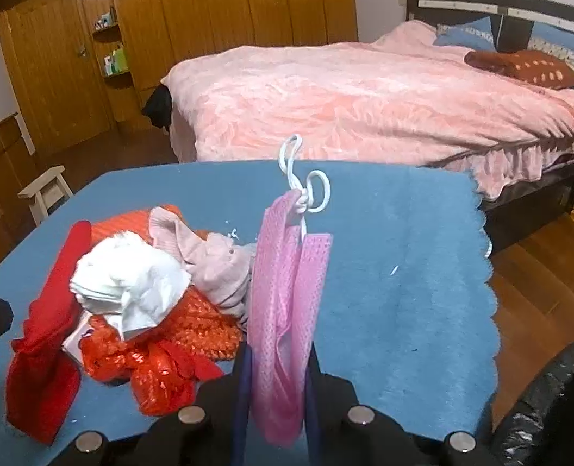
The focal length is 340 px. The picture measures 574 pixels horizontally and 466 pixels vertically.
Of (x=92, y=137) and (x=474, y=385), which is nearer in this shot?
(x=474, y=385)

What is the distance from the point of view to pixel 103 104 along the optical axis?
2.891 metres

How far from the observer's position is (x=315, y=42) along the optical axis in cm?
297.5

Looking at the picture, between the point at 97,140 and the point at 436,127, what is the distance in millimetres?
3209

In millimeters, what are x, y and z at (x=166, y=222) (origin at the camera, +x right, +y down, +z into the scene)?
(-76, -7, 201)

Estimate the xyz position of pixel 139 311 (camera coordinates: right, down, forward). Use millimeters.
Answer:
(-71, 37, 146)

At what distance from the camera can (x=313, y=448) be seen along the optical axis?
6.9 centimetres

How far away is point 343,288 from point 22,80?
12.673ft

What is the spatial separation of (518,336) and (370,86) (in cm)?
74.3

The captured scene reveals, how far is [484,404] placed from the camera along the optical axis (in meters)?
0.158

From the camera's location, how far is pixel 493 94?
0.745 meters

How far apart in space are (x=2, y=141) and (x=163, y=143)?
47.28 inches

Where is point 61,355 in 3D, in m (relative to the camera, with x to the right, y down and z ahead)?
(-0.162, 0.083, 0.187)

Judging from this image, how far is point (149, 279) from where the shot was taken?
0.148 meters

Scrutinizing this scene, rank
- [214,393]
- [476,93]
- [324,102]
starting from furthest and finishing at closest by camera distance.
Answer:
[476,93], [324,102], [214,393]

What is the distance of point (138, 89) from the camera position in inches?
101.64

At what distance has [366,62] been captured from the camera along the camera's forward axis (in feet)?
3.889

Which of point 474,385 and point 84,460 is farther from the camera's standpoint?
point 474,385

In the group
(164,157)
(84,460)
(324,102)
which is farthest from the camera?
(164,157)

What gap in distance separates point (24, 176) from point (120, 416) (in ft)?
7.105

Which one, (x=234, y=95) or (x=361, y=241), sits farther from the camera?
(x=234, y=95)

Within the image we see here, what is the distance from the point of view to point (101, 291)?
0.142 meters

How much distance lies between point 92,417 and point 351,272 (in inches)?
8.79
